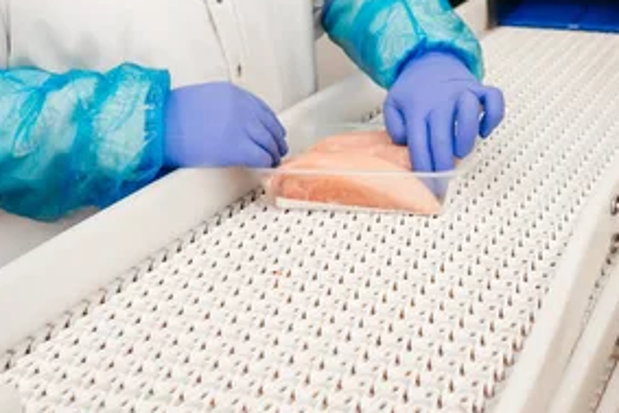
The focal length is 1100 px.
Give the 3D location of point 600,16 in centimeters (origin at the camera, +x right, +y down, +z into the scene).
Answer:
(55, -36, 207)

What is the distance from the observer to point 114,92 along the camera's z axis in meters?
1.18

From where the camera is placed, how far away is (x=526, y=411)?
0.72 meters

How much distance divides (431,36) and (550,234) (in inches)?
18.9

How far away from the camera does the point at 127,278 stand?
3.40 ft

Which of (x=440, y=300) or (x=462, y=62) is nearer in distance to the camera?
(x=440, y=300)

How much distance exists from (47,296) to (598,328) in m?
0.47

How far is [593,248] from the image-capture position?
3.18ft

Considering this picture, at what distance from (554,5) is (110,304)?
4.80ft

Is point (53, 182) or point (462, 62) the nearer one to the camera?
point (53, 182)

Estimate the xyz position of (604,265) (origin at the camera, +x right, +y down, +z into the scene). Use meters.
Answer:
(0.29, 0.06, 1.06)

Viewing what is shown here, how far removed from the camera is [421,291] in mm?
953

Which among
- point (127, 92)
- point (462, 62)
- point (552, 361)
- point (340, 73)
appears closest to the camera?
point (552, 361)

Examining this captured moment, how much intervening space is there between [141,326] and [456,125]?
0.46 meters

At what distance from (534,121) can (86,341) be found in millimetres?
691

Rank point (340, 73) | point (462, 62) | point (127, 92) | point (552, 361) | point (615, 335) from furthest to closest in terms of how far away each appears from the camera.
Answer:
point (340, 73) > point (462, 62) > point (127, 92) > point (615, 335) > point (552, 361)

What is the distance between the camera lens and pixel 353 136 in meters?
1.27

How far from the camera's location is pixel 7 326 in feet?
2.99

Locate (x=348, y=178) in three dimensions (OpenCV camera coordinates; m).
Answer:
(0.04, -0.03, 1.13)

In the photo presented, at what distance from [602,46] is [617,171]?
2.34ft

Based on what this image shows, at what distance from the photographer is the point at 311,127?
4.58 ft

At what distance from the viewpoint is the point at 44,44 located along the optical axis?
1369 millimetres

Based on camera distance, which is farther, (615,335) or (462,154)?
(462,154)
